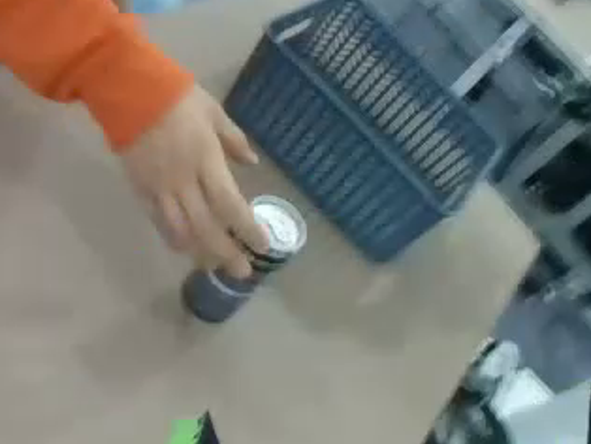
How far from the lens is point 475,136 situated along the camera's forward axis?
883 mm

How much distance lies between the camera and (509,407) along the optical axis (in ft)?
3.160

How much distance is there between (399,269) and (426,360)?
11.9 centimetres

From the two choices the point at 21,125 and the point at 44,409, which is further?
the point at 21,125

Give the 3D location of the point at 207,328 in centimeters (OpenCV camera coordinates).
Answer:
(-8.3, 10.0, 63.7)

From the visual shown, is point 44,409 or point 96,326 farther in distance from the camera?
point 96,326

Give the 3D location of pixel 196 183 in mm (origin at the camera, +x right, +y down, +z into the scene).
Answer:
(-73, -28, 503)

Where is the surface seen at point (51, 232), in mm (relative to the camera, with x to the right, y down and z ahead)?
(-223, 10, 600)

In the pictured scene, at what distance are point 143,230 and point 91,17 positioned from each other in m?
0.247

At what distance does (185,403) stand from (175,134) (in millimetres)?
238

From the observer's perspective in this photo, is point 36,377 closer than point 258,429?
Yes

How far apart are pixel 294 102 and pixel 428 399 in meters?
0.360

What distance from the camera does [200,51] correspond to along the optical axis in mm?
842

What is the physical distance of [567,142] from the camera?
2598mm

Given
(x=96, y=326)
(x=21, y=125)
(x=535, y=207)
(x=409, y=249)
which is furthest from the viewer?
(x=535, y=207)

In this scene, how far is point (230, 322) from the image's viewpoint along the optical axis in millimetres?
654

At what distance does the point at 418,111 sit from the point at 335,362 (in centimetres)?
38.1

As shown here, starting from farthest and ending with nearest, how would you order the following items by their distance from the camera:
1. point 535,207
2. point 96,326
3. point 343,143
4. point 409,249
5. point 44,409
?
point 535,207 → point 409,249 → point 343,143 → point 96,326 → point 44,409

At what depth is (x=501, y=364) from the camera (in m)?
1.011

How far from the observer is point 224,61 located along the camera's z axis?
0.856 meters

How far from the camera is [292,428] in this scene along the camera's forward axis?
0.625 metres

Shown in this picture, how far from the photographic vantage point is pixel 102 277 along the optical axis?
1.987ft

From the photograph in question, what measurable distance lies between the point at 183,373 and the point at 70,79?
273 millimetres
